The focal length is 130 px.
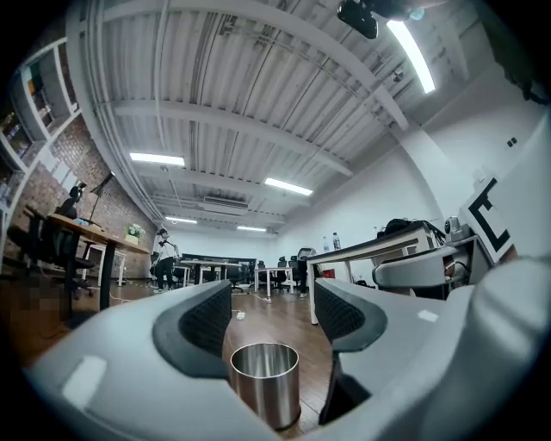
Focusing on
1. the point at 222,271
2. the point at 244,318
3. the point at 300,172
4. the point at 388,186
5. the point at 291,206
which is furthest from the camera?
the point at 291,206

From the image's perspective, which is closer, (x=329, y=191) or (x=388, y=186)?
(x=388, y=186)

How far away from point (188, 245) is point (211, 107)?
4.863m

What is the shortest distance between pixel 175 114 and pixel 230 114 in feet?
2.928

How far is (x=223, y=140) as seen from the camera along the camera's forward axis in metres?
2.327

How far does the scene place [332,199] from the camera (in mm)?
3497

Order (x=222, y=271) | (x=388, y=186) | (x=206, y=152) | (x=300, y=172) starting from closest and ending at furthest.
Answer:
(x=222, y=271)
(x=388, y=186)
(x=206, y=152)
(x=300, y=172)

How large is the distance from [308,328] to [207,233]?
5183 mm

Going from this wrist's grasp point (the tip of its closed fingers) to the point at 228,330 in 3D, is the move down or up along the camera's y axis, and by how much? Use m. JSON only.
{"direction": "down", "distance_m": 1.117}

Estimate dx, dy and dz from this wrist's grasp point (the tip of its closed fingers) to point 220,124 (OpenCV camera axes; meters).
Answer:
(-0.879, -1.526, 1.618)

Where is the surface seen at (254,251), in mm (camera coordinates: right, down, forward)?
(-954, 1574, 5741)

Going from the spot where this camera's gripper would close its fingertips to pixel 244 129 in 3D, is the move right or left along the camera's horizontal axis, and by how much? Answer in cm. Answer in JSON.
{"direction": "left", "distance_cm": 50.9}

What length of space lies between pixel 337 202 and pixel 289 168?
1.587m

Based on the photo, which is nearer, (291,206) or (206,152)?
(206,152)

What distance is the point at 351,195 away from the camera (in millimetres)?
2956

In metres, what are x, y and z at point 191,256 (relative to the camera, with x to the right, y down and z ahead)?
(-3.366, 1.600, 4.568)

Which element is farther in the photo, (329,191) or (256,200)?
(256,200)

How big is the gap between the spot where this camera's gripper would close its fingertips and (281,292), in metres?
4.233

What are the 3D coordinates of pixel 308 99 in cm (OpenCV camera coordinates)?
(55.0, -193.9, 167.7)

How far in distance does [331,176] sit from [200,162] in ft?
11.503

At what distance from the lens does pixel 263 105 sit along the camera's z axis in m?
1.767

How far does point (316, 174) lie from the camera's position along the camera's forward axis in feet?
11.105

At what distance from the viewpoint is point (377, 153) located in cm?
233.0

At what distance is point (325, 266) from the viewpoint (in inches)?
135.30

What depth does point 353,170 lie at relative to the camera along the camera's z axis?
2.923 metres

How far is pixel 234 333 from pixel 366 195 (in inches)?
132.67

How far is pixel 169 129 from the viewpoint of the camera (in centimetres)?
181.5
